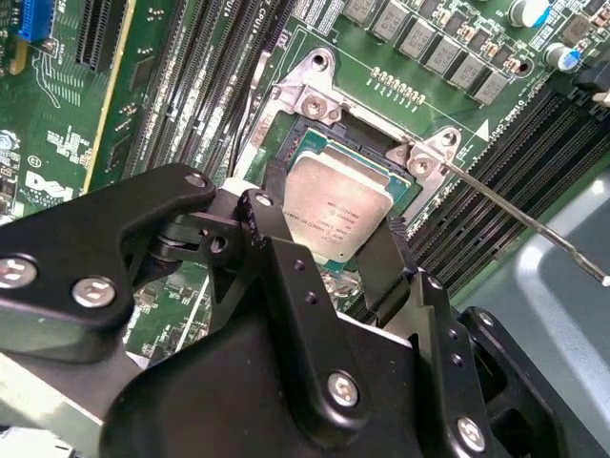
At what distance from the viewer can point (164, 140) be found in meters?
0.14

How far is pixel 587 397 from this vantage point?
12.3cm

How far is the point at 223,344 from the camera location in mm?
67

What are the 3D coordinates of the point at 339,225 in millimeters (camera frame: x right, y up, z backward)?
(14, 1, -152)

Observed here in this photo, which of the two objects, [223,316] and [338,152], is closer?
[223,316]

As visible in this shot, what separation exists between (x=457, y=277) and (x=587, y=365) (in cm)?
6.0

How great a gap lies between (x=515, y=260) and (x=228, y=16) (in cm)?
15.5

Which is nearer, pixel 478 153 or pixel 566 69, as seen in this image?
pixel 566 69

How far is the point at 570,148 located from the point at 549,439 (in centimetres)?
10.6

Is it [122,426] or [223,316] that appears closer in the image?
[122,426]

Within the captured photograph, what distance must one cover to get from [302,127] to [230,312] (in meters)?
0.07

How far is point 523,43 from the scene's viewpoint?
123mm

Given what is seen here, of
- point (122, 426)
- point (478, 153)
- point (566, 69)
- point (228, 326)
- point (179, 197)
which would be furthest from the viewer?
point (478, 153)

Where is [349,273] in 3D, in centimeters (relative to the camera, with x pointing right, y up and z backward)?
(2.1, -2.2, -17.6)

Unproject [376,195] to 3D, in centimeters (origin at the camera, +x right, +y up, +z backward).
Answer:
(2.8, 1.2, -14.4)

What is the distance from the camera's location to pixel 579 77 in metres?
0.12

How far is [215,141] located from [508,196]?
0.12 meters

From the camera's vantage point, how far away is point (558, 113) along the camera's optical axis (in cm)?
13.4

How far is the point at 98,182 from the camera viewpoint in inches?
4.96

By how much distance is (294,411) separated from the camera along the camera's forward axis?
0.06 meters

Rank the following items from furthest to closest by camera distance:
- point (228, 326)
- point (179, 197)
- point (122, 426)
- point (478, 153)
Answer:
1. point (478, 153)
2. point (179, 197)
3. point (228, 326)
4. point (122, 426)

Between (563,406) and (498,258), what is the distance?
90 millimetres

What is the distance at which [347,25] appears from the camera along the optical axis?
0.12m
